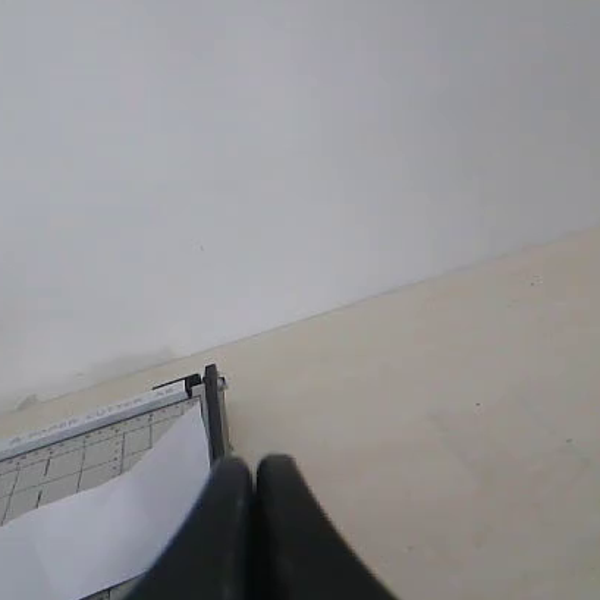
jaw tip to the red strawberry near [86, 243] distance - not in view
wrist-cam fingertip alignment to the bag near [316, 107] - not found
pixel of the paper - [50, 558]
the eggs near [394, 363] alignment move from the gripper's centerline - no eggs visible
